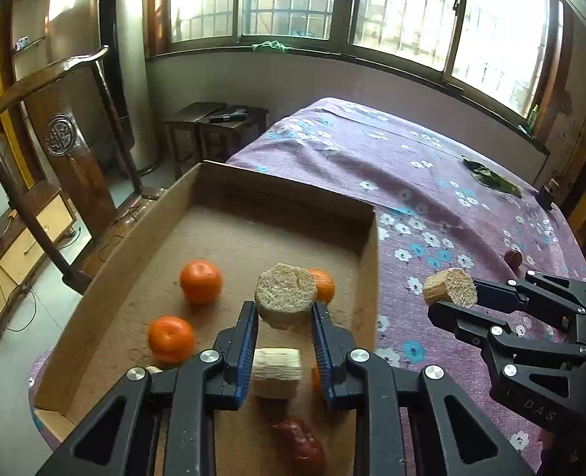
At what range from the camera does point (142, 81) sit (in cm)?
121.5

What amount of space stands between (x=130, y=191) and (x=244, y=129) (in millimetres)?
949

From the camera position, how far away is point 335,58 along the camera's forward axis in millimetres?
1024

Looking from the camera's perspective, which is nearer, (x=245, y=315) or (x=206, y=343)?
(x=245, y=315)

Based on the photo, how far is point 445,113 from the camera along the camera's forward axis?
994 millimetres

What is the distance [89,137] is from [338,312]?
1990 millimetres

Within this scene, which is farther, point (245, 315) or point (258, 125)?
point (258, 125)

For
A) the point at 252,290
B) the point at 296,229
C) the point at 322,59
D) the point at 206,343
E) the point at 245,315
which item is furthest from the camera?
the point at 322,59

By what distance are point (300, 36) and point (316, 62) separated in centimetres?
26.3

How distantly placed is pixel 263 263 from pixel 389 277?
12.9 cm

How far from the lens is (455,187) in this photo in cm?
39.6

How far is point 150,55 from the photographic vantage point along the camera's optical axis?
1216mm

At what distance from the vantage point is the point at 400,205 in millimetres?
328

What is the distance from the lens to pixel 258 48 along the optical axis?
41.83 inches

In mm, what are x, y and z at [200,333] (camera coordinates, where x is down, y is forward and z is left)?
(73, 170, 71)

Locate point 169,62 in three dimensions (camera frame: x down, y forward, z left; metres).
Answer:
(-1.228, 1.241, 0.841)

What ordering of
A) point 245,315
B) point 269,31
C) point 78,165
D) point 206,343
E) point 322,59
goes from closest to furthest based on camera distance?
point 245,315, point 206,343, point 78,165, point 322,59, point 269,31

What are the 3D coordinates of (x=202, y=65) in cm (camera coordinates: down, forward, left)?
(-111.2, 123.3, 56.8)

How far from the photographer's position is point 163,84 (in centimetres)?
136.4

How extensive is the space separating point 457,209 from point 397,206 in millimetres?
126

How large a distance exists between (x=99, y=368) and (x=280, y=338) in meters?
0.15

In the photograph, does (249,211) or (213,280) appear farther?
(249,211)

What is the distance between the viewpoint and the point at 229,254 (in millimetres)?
227
